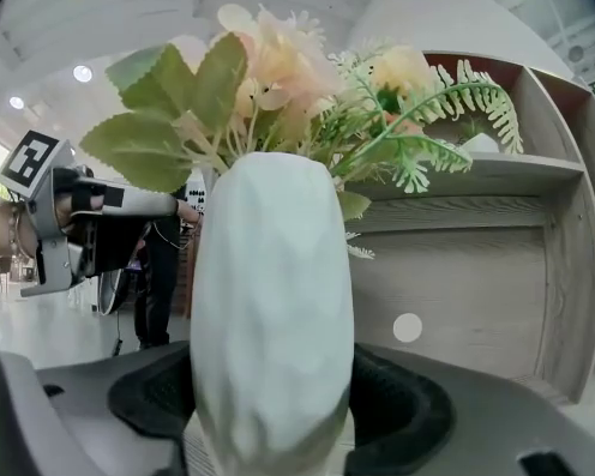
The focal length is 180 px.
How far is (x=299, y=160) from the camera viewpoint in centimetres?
6.9

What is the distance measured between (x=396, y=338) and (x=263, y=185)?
1.102 ft

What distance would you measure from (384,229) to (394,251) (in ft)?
0.13

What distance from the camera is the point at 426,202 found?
27.3 centimetres

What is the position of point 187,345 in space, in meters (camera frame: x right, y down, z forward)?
(-0.047, 0.046, 0.061)

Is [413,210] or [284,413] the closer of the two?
[284,413]

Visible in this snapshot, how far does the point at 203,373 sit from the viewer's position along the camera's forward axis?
0.05 metres

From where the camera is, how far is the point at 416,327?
261 mm

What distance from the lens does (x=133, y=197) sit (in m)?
0.13

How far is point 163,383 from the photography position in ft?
0.13

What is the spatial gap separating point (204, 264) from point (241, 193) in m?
0.03

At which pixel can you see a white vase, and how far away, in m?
(270, 351), 0.049 m

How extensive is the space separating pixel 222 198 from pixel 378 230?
0.29 metres

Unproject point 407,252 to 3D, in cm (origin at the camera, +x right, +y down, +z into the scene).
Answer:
(18.7, 2.1, 28.7)

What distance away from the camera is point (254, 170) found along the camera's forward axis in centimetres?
6.4

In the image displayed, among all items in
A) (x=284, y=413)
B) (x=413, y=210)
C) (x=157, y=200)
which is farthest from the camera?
(x=413, y=210)

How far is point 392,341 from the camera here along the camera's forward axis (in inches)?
10.60

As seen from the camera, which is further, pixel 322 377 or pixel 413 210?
pixel 413 210
